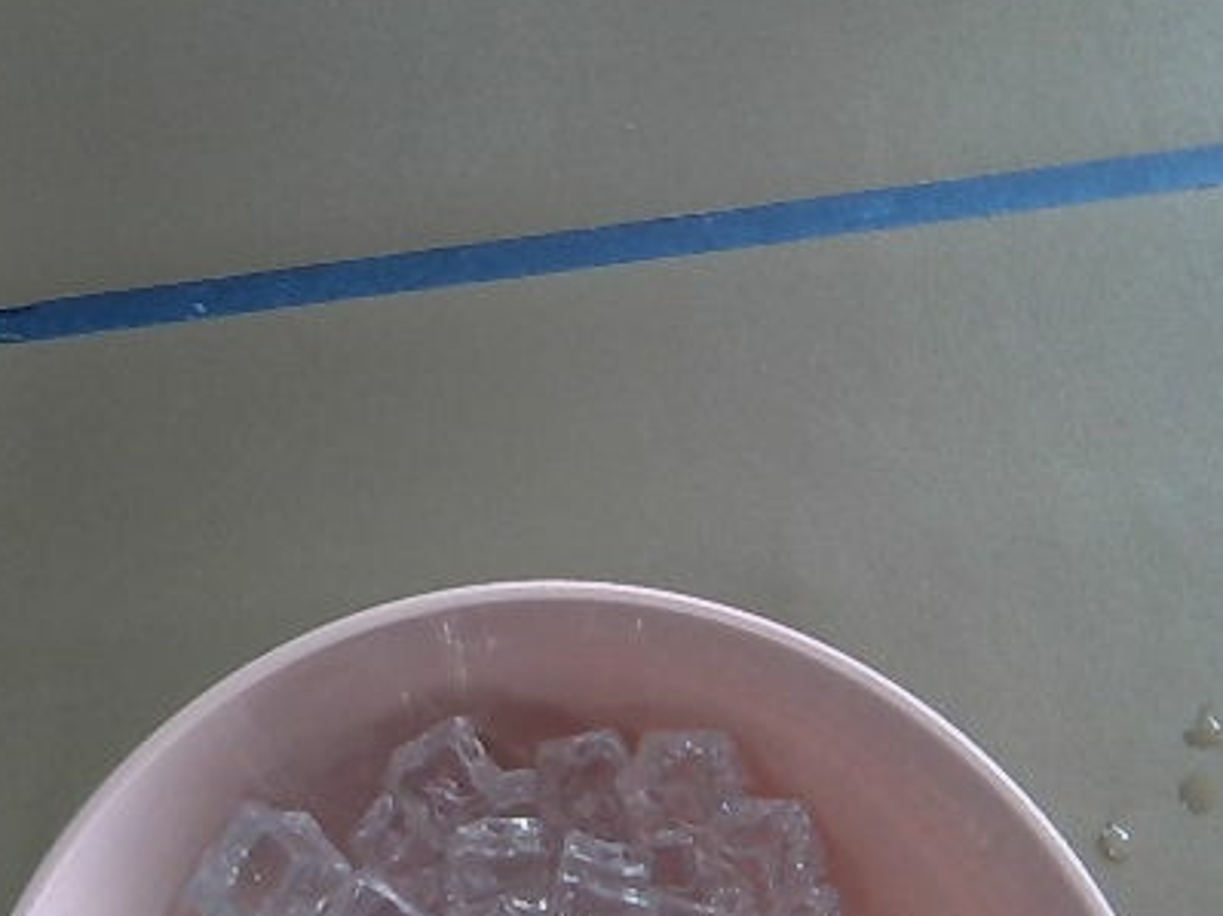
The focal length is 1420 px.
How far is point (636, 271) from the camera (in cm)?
35.2
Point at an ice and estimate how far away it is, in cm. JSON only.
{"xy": [271, 868], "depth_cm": 29.3}
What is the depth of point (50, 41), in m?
0.371
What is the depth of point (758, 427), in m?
0.344
